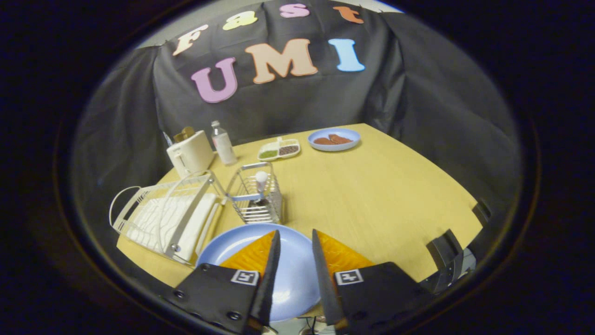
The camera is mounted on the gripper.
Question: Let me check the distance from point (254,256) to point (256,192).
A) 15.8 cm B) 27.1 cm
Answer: B

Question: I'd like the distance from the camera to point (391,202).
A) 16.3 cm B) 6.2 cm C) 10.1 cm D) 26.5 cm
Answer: D

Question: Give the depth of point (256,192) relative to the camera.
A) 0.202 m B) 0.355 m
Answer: B

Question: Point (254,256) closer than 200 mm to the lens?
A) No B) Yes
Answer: B

